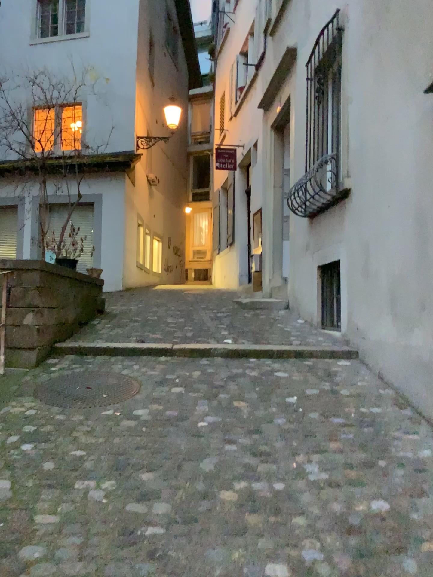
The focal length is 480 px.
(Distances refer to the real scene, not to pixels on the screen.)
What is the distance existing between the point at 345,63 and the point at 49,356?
3.87 meters

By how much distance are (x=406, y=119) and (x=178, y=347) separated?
2.68 m

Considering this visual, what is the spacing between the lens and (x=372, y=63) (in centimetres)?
402

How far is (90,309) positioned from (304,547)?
358cm

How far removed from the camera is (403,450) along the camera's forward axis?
268cm

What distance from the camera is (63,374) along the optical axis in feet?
12.0

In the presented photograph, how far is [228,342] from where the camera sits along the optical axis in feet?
15.4

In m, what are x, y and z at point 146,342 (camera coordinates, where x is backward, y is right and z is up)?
(-4.54, -0.65, -0.57)

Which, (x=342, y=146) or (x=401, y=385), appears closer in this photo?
(x=401, y=385)

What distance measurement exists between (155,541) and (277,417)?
1.39 meters

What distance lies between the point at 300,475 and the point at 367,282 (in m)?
2.19

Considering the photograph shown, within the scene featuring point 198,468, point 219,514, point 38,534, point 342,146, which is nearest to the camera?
point 38,534

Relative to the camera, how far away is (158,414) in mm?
3031

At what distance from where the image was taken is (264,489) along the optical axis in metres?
2.28

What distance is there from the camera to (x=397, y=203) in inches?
137

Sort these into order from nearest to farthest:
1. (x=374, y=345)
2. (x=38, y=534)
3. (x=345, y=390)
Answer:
(x=38, y=534) → (x=345, y=390) → (x=374, y=345)

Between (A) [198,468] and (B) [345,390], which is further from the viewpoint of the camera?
(B) [345,390]

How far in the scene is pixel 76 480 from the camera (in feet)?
7.33

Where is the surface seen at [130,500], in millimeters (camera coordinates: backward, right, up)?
(-2109, -374, -962)

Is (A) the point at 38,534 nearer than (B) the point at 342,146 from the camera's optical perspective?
Yes

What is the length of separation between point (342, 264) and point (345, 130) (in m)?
1.33

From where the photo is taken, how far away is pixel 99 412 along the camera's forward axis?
301cm

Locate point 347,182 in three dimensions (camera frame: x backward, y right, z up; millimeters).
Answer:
(-4711, 1297, 982)
